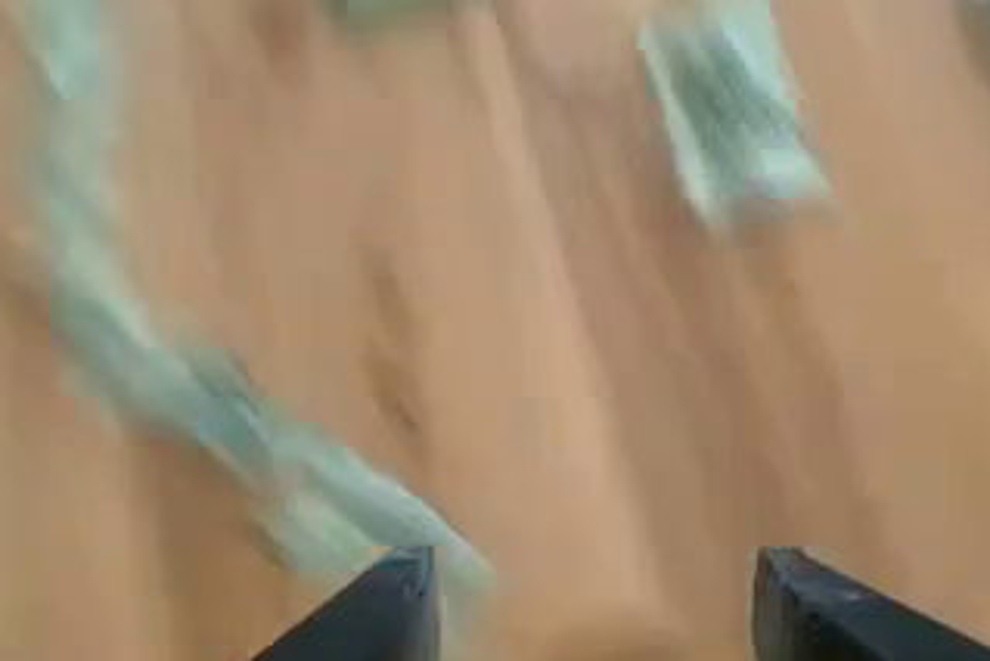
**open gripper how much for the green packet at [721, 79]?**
3.1 cm.

